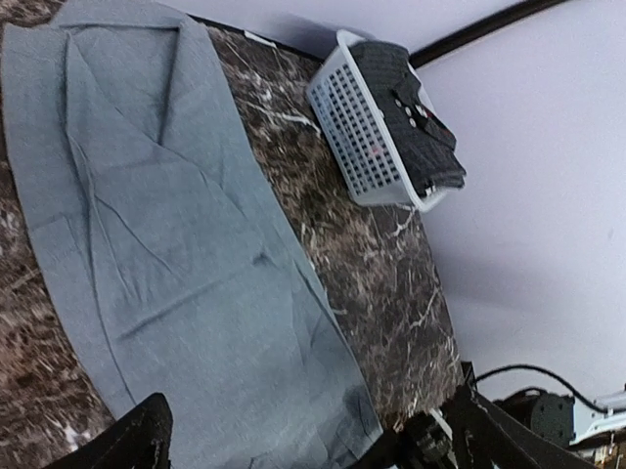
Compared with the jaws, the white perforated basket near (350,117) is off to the right.
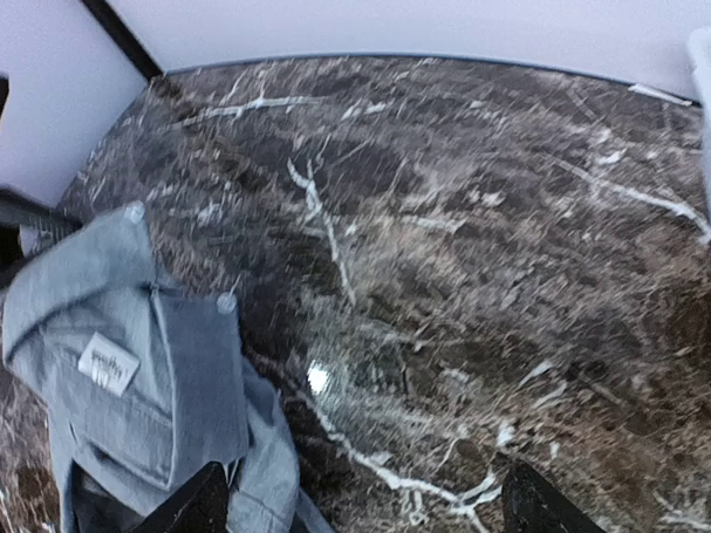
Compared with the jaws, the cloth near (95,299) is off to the left.
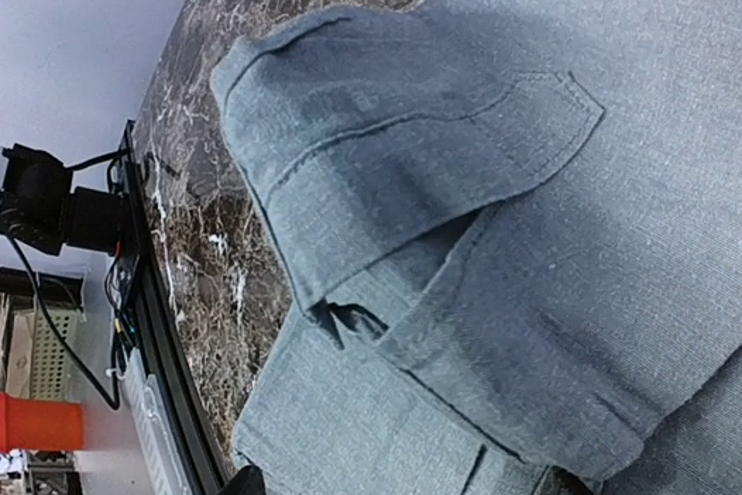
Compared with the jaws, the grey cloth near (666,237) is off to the right.
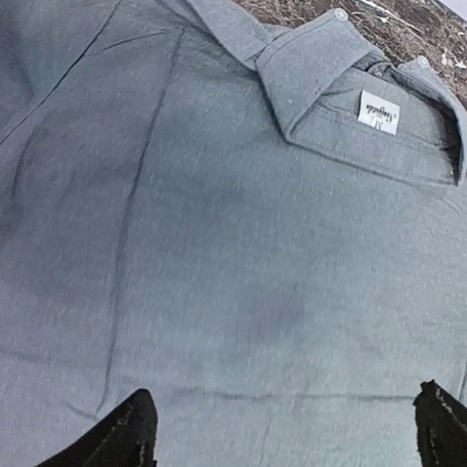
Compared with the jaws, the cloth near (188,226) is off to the left.
